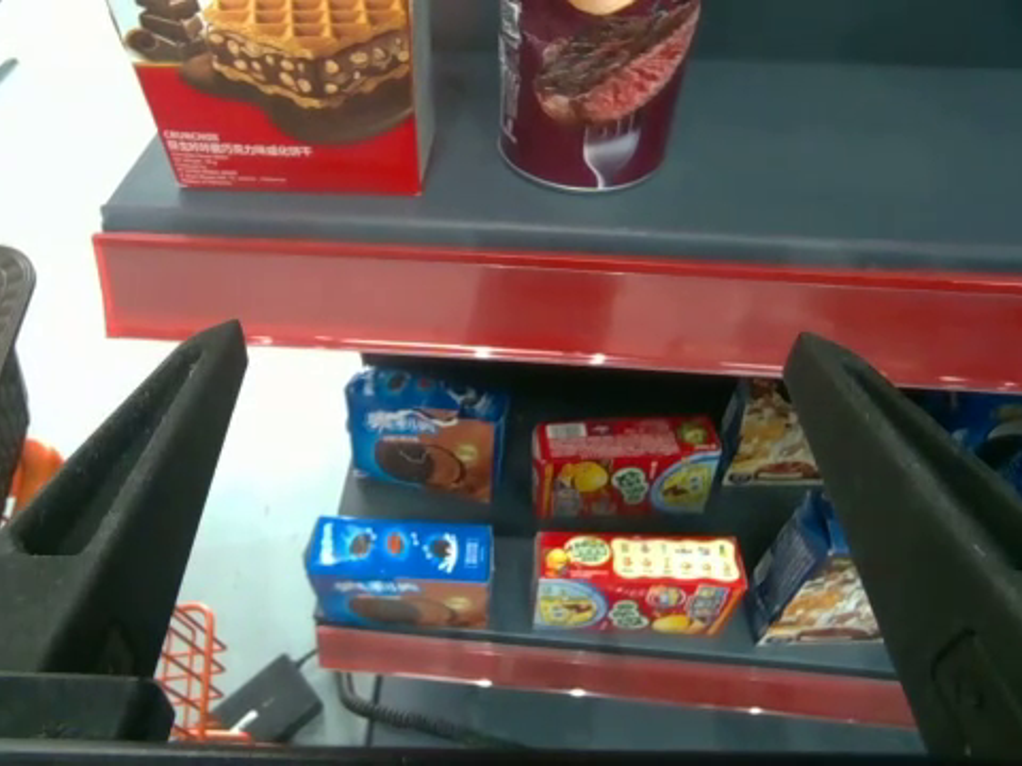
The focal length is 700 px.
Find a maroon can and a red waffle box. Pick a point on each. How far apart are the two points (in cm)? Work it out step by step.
Maroon can: at (595, 52), depth: about 21.6 cm
Red waffle box: at (286, 81), depth: about 22.5 cm
Offset across the image: about 9.8 cm
Depth offset = 22.5 - 21.6 = 0.9 cm
Distance = sqrt(offset across the image^2 + depth offset^2) = sqrt(9.8^2 + 0.9^2) = 9.8 cm
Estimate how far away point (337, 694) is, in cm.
95.3
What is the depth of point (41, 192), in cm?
177.3
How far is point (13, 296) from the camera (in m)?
0.306
